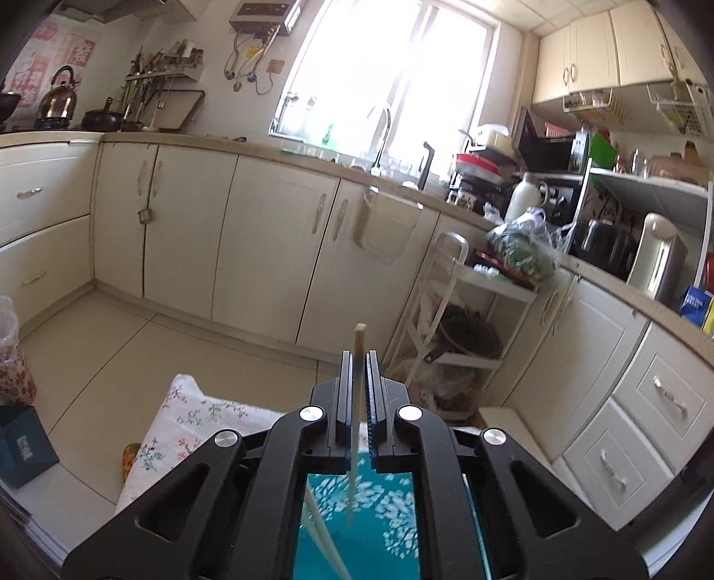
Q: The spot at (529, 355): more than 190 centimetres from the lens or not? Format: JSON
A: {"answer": false}
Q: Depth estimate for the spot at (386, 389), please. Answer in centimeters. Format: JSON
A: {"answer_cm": 9.2}
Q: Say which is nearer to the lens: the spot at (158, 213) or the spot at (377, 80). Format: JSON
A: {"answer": "spot at (158, 213)"}
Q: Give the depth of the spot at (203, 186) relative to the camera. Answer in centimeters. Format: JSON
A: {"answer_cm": 82.9}
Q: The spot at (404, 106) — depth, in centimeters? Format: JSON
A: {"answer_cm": 128.1}
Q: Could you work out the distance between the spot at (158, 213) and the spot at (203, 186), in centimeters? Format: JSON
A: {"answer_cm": 23.4}
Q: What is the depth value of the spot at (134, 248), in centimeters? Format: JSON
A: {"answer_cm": 87.6}
